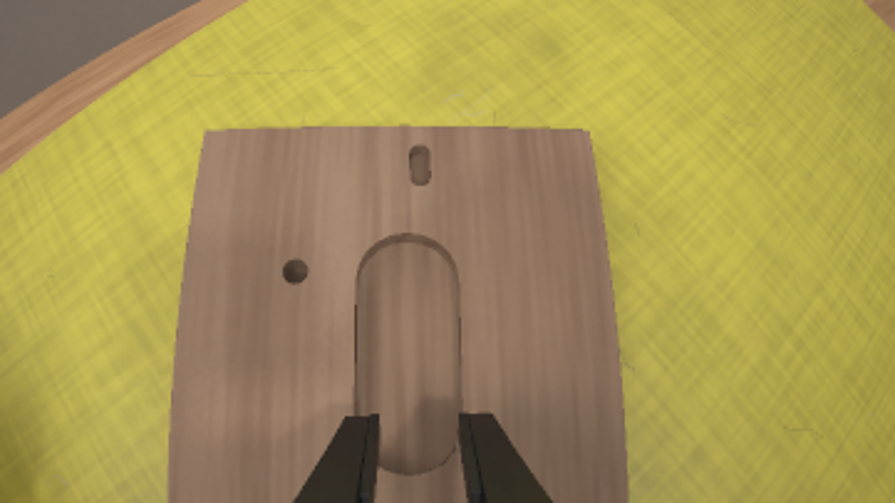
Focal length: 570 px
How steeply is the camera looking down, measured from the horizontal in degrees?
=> 69
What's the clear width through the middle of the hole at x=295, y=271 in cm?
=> 0.8
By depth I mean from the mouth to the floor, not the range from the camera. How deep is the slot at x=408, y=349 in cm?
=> 0.8
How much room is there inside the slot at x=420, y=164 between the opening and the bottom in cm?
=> 0.7
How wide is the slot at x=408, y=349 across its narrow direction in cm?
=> 3.0
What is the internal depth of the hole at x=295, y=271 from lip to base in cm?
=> 0.8
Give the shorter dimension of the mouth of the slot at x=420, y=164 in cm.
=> 0.7
